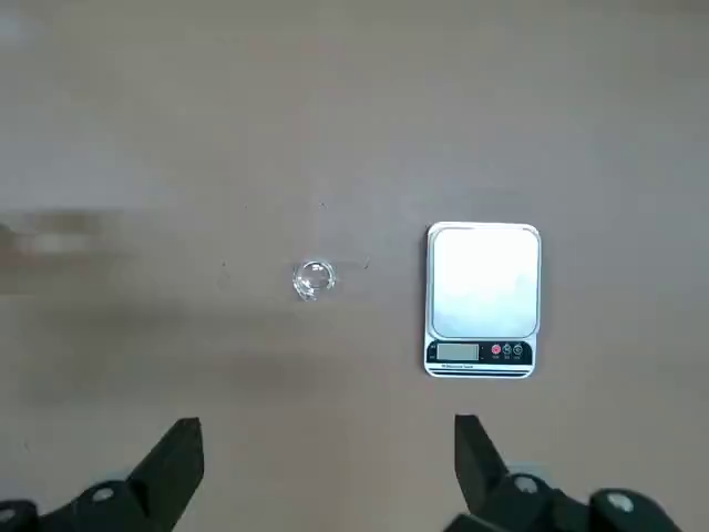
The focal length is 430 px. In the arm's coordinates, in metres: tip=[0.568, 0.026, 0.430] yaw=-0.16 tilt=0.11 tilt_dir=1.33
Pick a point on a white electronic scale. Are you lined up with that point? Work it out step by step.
White electronic scale: pixel (482, 297)
Spot straight below the gripper: (348, 307)
Offset right in the picture ≈ 0.171 m
Offset up in the picture ≈ 0.013 m
Picture right, in the arm's axes = (cos(yaw), sin(yaw)) = (cos(-0.16), sin(-0.16)) = (0.987, -0.159)
Picture up, in the arm's axes = (-sin(yaw), cos(yaw)) = (0.159, 0.987)
Move = offset right · picture right + offset up · picture up = 0.171 · (0.987, -0.159) + 0.013 · (0.159, 0.987) = (0.171, -0.014) m
New position = tip + move = (0.568, 0.026) + (0.171, -0.014) = (0.739, 0.012) m
Length of the move = √(0.171² + (-0.014)²) = 0.172 m
Lined up (within 0.02 m)? 0.172 ≥ 0.02, so no
